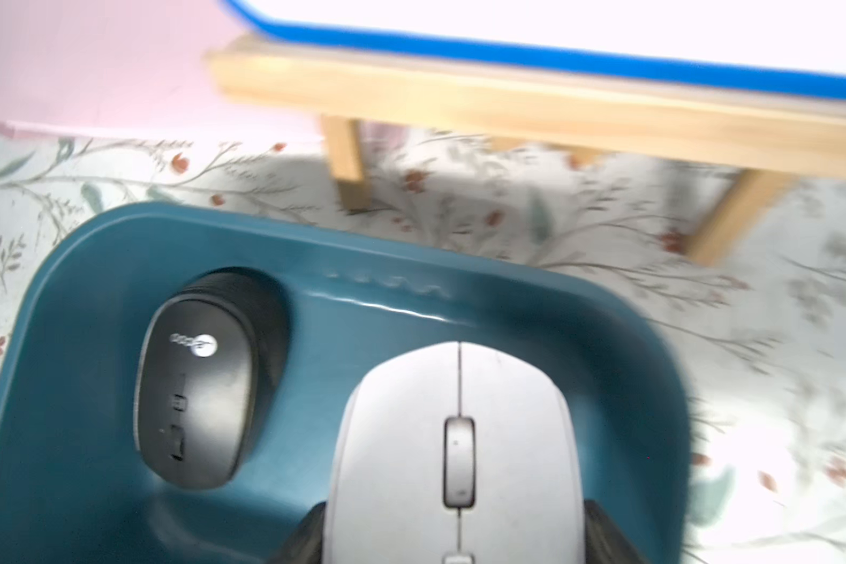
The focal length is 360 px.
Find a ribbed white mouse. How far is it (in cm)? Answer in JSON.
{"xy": [454, 554], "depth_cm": 7.2}
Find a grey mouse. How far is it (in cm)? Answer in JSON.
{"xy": [215, 346], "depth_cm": 16.2}
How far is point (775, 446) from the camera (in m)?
0.17
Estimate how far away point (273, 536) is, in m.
0.18
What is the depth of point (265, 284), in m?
0.18
